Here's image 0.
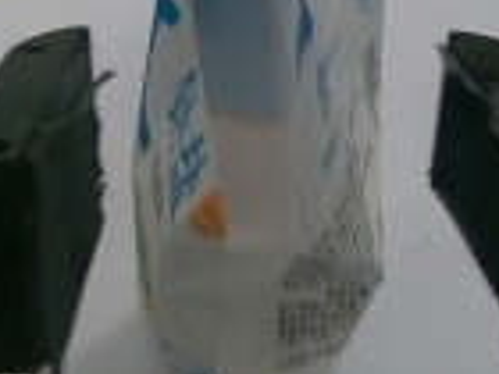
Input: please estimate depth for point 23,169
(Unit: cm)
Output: 7.6
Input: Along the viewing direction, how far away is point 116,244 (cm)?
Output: 25.1
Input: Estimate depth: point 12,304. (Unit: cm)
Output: 8.2
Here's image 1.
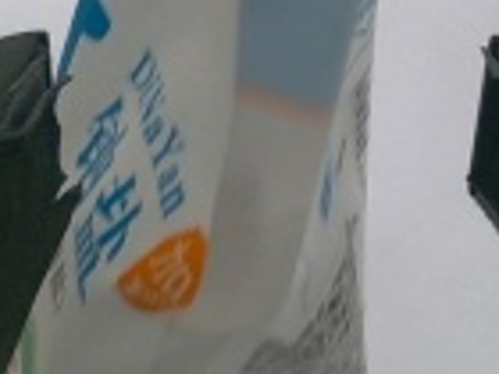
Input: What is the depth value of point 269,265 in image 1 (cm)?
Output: 9.4
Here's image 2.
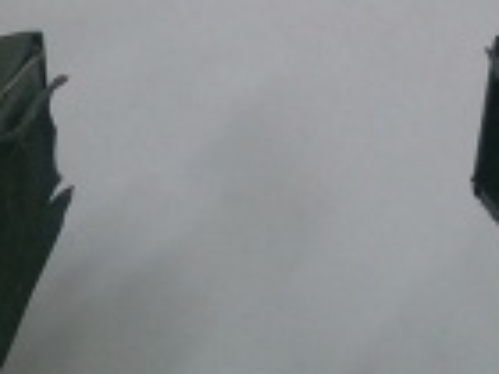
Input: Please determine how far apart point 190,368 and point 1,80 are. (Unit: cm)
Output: 5.8
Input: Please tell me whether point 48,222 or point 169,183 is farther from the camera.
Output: point 169,183
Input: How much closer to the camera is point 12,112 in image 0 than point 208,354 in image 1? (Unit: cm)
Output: 2.1
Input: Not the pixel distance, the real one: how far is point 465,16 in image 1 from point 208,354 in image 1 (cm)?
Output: 31.2
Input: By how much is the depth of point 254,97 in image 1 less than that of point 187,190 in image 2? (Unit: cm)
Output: 5.2
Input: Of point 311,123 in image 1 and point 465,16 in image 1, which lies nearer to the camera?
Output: point 311,123 in image 1
